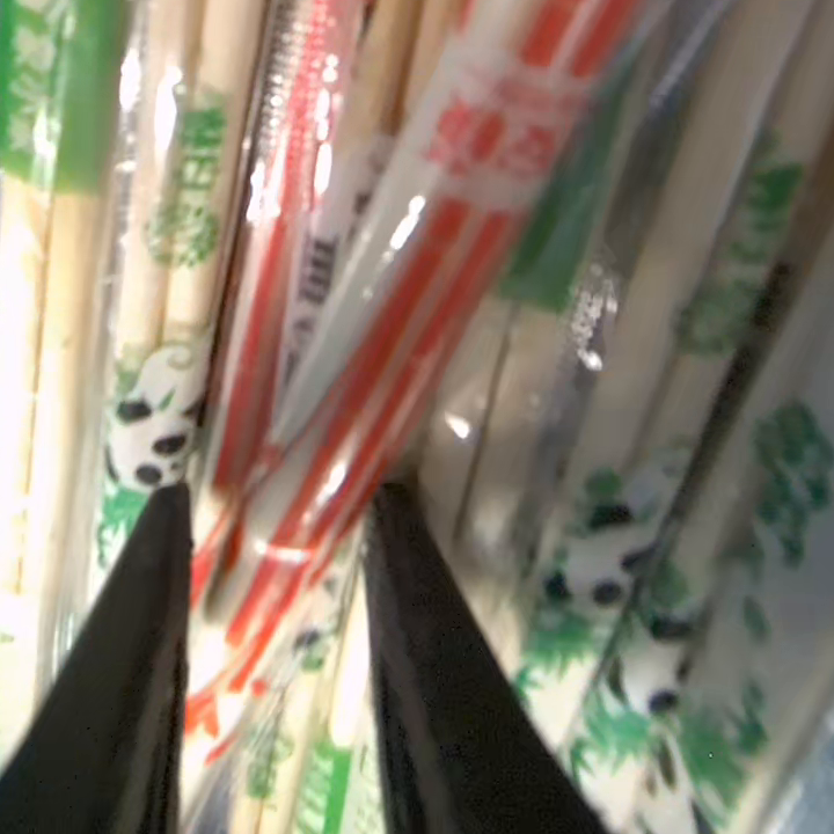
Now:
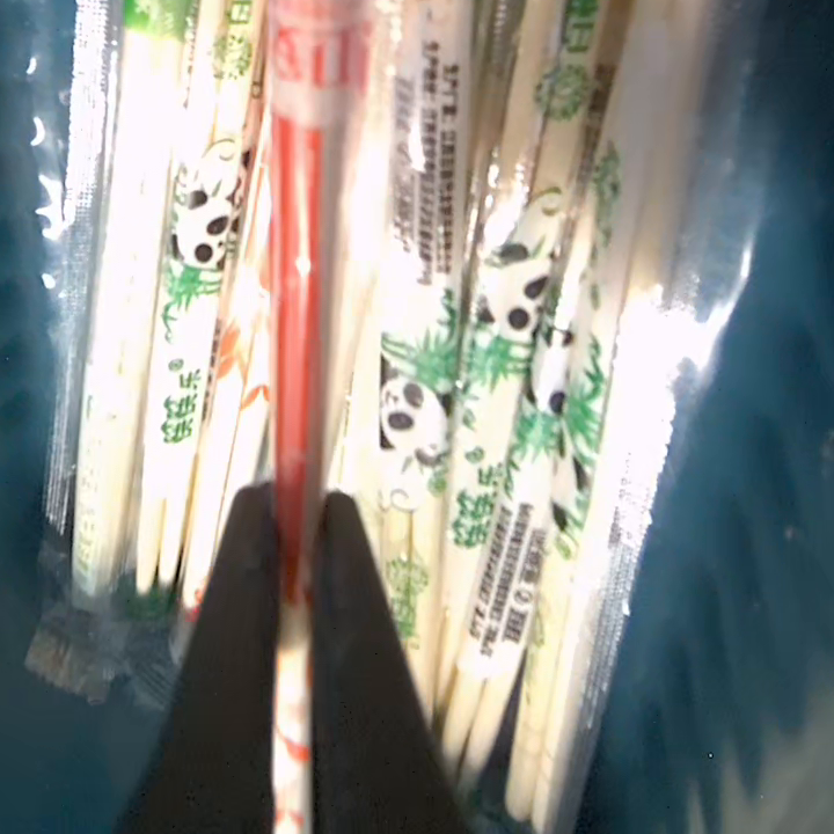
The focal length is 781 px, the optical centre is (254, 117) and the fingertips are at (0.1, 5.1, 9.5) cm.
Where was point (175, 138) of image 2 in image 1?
[92, 331]
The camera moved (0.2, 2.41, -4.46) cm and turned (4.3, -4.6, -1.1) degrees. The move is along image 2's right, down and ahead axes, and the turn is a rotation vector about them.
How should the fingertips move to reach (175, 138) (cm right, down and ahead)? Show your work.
Same point in image 1: (92, 331)
Lens distortion: small
Corrected for the turn = (92, 331) rotated by (-4.3, 4.6, 1.1) degrees = (149, 389)
Parallax in y = 389 − 138 = 251 px
Pixels from centre = 389 − 117 = 272 px
Depth = (focal length × move down − pixels from centre × move ahead) / parallax = (781 × 2.41 − 272 × (-4.46)) / 251 = (1882.21 − (-1213.12)) / 251 = 3095.33 / 251 = 12.3 cm
Right of the camera = (x − centre x) × depth / focal length = (175 − 254) × 12.3 / 781 = -1.2 cm
Down from the camera = (y − centre y) × depth / focal length = (138 − 117) × 12.3 / 781 = 0.3 cm
From the fingertips = (right, down, depth) − fingertips = (-1.2, 0.3, 12.3) − (0.1, 5.1, 9.5) = (-1.3, -4.8, 2.8) cm
Between the fingers? no
